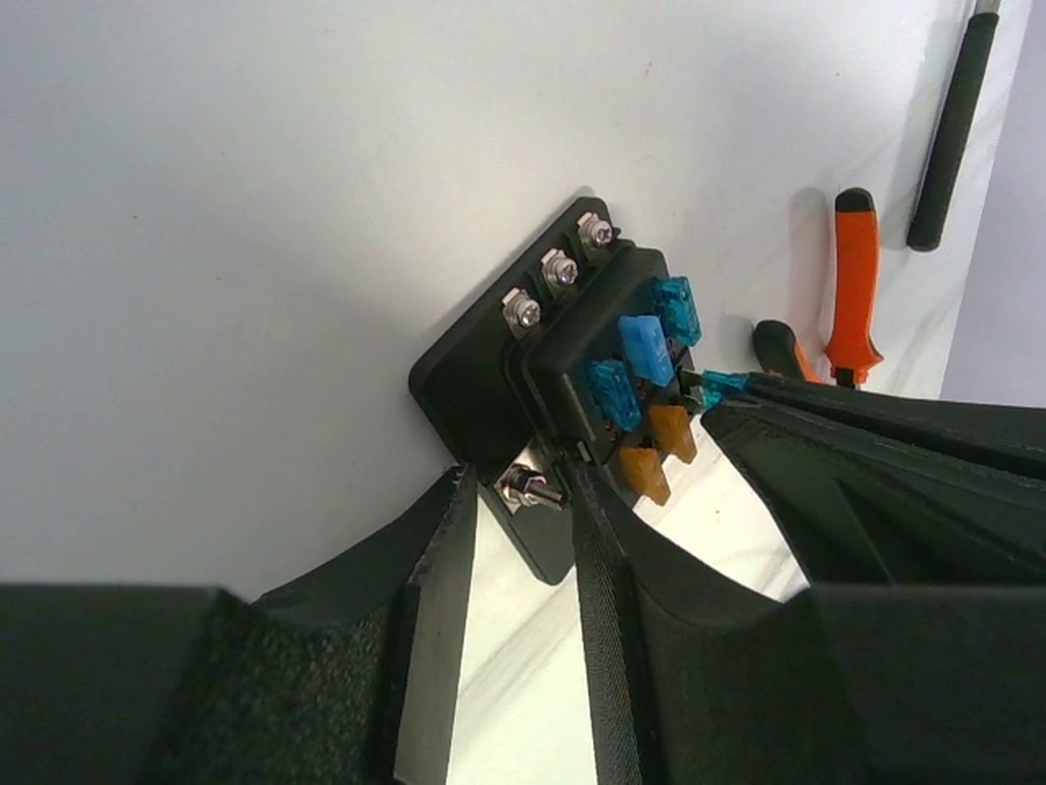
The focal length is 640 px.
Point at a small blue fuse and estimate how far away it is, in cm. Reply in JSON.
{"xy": [674, 298], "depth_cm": 15.8}
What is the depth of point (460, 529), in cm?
11.2
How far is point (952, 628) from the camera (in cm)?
3.3
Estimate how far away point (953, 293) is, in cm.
51.9
